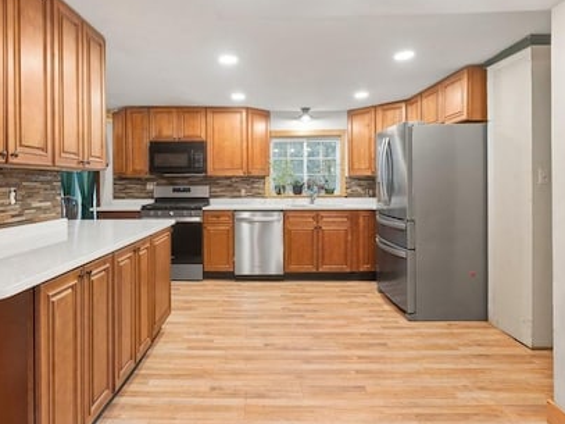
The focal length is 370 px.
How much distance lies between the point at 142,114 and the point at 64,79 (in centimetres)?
278

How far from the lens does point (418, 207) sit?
3.35 m

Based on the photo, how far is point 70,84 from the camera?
203 cm

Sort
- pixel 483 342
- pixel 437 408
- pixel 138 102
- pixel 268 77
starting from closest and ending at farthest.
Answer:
pixel 437 408 < pixel 483 342 < pixel 268 77 < pixel 138 102

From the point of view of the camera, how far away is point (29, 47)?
1.67 m

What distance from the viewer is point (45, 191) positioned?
241 centimetres

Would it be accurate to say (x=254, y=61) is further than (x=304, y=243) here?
No

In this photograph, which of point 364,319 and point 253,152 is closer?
point 364,319

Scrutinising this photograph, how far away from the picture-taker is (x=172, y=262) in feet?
14.8

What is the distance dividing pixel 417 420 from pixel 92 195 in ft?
14.5

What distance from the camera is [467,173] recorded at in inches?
130

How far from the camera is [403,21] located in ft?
7.59

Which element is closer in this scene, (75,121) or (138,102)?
(75,121)

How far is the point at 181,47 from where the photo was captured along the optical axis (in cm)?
266

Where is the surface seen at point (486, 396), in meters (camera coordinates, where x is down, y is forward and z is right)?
(1.01, 2.21, 1.11)

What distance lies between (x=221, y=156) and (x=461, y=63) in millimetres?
2864

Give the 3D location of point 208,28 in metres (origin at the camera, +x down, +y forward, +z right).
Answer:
(-1.19, 2.34, -0.48)

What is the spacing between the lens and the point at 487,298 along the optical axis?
3347mm

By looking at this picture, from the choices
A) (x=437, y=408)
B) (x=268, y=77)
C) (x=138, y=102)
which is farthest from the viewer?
(x=138, y=102)

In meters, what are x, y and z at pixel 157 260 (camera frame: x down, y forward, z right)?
(0.33, 2.61, -0.89)

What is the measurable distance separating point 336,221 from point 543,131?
233 cm

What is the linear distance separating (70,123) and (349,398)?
2197 millimetres

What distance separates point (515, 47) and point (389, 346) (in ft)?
7.74
